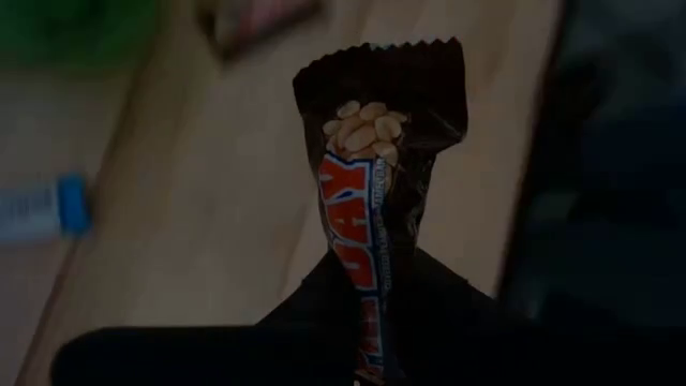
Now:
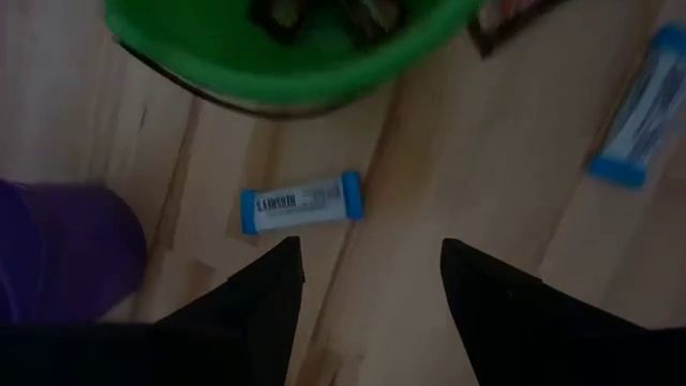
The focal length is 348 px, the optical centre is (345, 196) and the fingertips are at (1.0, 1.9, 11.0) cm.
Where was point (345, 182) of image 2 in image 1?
[62, 192]
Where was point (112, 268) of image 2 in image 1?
out of view
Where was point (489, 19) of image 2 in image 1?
[222, 32]
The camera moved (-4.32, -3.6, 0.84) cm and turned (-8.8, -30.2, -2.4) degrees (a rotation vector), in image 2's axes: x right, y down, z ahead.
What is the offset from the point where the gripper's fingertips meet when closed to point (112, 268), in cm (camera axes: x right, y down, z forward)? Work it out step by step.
Match in image 1: out of view, so can't triangulate
Depth ≈ 25.2 cm
Right of the camera ≈ -17.1 cm
Down from the camera ≈ 5.3 cm
Offset = (right, down, depth) - fingertips = (-17.1, 5.3, 25.2) - (1.0, 1.9, 11.0) = (-18.1, 3.4, 14.2) cm
If I closed now, would that point be between the fingertips? no
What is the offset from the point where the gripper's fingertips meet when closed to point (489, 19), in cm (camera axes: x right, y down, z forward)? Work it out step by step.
Match in image 1: (222, 32)
Lens distortion: small
Without the rotation = (222, 32) rotated by (8.8, 30.2, 2.4) degrees = (417, -33)
Disparity in x = 417 - 489 = -72 px
Pixels from centre = 417 - 345 = 72 px
Depth = (focal length × move right - pixels from centre × move ahead) / disparity = (348 × (-4.32) - 72 × 0.84) / (-72) = (-1503.36 - 60.48) / (-72) = -1563.84 / (-72) = 21.7 cm
Right of the camera = (x - centre x) × depth / focal length = (489 - 345) × 21.7 / 348 = 9.0 cm
Down from the camera = (y - centre y) × depth / focal length = (19 - 196) × 21.7 / 348 = -11.0 cm
Offset = (right, down, depth) - fingertips = (9.0, -11.0, 21.7) - (1.0, 1.9, 11.0) = (8.0, -12.9, 10.7) cm
If I closed now, would that point be between the fingertips? no
